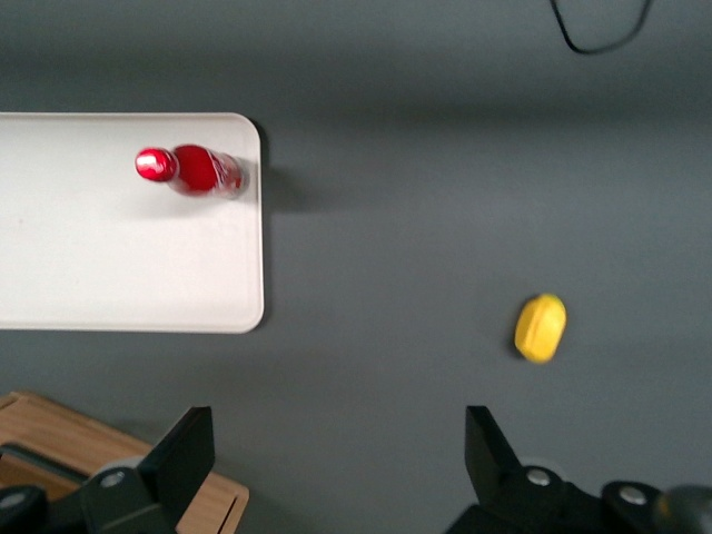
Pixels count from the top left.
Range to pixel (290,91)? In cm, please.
51.0 cm
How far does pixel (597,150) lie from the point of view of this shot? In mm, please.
516 mm
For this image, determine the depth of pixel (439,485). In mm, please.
579 mm
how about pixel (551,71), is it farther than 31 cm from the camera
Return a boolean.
true
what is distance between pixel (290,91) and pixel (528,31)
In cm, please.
28.9 cm
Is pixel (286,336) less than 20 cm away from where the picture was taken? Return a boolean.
false
